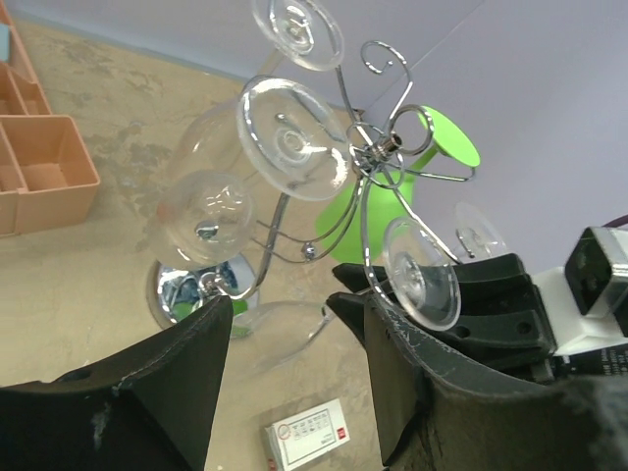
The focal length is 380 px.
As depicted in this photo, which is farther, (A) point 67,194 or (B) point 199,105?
(B) point 199,105

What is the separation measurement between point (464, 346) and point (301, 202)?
20.22 inches

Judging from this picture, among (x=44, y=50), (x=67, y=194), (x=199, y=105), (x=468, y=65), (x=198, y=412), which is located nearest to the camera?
(x=198, y=412)

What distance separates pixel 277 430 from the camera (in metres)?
0.44

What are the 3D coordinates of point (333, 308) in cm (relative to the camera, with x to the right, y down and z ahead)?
(0.9, 4.3, 23.5)

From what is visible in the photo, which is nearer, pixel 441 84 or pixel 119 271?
pixel 119 271

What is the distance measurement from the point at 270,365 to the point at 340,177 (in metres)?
0.38

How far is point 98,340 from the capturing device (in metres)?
0.40

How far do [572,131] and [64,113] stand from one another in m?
0.78

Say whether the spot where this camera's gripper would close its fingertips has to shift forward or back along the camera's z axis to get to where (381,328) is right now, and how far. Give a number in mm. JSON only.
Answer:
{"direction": "back", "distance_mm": 37}

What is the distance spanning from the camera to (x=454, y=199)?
81.4 cm

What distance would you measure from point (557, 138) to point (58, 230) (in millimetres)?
774

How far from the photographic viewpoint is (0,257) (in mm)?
380

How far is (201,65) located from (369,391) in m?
0.63

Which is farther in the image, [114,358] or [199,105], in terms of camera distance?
[199,105]

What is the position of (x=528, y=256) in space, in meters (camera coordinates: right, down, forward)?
(0.390, 0.033, 0.705)

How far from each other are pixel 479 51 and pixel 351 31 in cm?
26.8

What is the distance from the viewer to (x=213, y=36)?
0.65 metres

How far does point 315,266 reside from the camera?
2.113 ft

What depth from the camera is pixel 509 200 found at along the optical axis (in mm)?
731

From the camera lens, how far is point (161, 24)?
0.60 meters

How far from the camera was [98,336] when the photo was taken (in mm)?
404

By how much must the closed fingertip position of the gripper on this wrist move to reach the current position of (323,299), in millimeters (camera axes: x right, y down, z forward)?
(15, 75, 477)

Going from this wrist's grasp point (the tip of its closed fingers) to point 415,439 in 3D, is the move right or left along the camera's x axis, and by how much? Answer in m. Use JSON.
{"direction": "right", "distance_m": 0.027}

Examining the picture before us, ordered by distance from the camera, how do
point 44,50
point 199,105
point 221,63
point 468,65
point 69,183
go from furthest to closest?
point 468,65 > point 221,63 > point 199,105 > point 44,50 > point 69,183

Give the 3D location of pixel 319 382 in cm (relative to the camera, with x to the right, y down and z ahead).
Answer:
(0.1, 20.8, 55.3)

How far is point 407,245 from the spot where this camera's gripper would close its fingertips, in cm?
9.4
